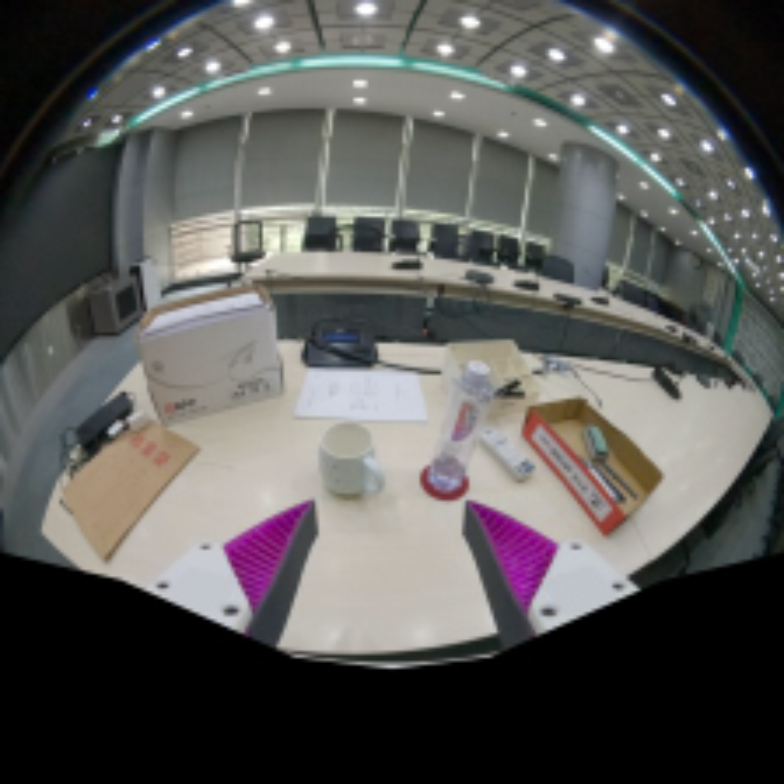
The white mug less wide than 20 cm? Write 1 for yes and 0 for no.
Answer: 1
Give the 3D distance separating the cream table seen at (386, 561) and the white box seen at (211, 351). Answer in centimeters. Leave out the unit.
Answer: 50.5
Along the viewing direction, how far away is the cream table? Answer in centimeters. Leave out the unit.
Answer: 39.4
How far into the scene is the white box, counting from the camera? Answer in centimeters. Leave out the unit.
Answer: 53.7
